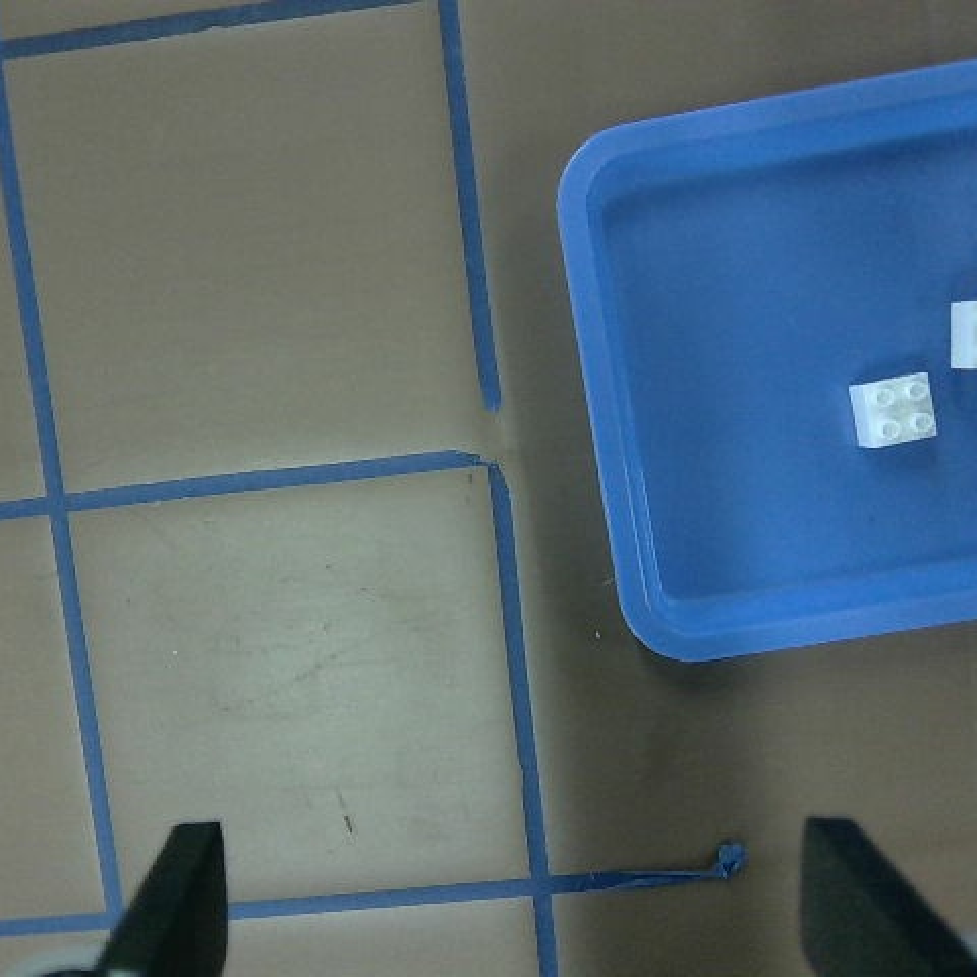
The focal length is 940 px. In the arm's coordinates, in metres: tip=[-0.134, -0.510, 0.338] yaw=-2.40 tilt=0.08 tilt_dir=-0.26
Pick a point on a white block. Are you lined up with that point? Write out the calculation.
White block: at (890, 408)
Where the gripper would land: (502, 570)
Offset right in the picture ≈ 0.193 m
Offset up in the picture ≈ 0.082 m
Picture right, in the arm's axes = (cos(yaw), sin(yaw)) = (cos(-2.40), sin(-2.40)) = (-0.737, -0.675)
Picture up, in the arm's axes = (-sin(yaw), cos(yaw)) = (0.675, -0.737)
Move = offset right × picture right + offset up × picture up = 0.193 × (-0.737, -0.675) + 0.082 × (0.675, -0.737) = (-0.087, -0.191) m
Goal = tip + move = (-0.134, -0.510) + (-0.087, -0.191) = (-0.221, -0.701) m
Length of the move = √((-0.087)² + (-0.191)²) = 0.210 m
Lined up (within 0.02 m)? 0.210 ≥ 0.02, so no
